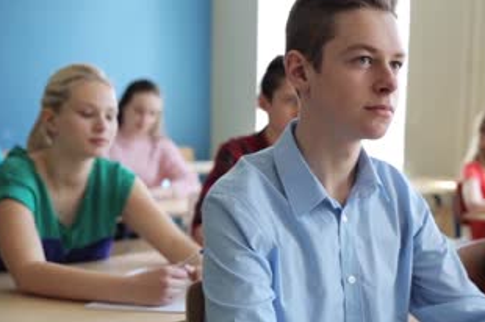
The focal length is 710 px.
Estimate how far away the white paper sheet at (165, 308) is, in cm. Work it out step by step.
Edges: (85, 304), (186, 303)
Actual size: about 23.0 cm
Size in pixels = sqrt((186 - 85)^2 + (304 - 303)^2) = 101 px
Distance = focal length * actual size / size in pixels = 710 * 23.0 / 101 = 161.7 cm
